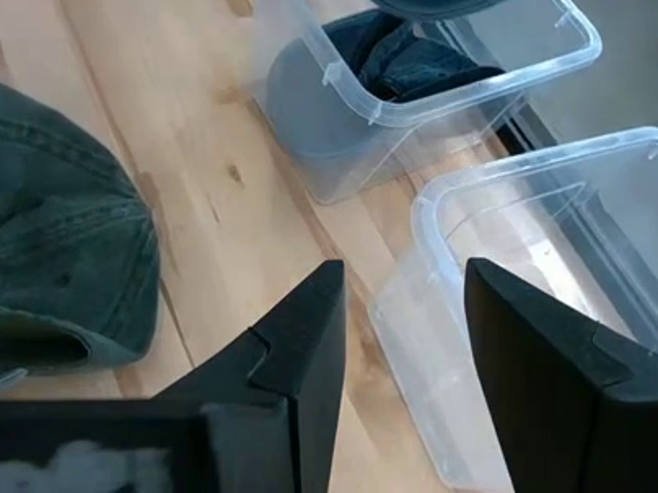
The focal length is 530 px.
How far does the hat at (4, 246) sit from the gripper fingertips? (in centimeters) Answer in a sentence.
The fingertips are 32.1 cm from the hat at (4, 246).
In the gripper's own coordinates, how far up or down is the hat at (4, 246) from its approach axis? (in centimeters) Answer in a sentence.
In the gripper's own frame, the vertical correction needed to align with the hat at (4, 246) is 8.6 cm down.
